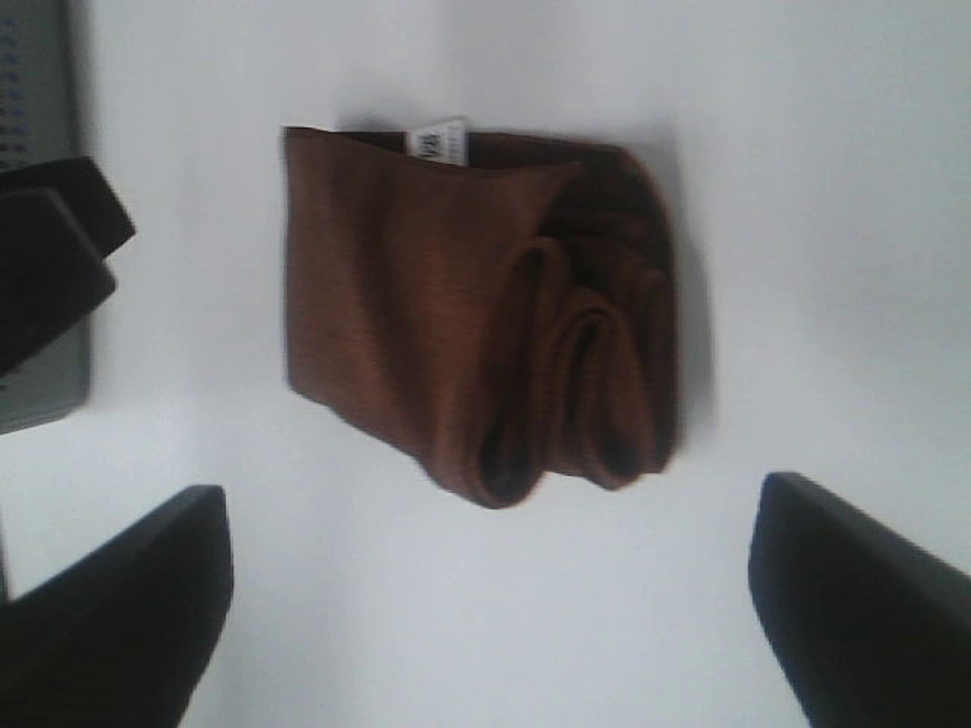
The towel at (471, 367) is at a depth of 24.6 centimetres.
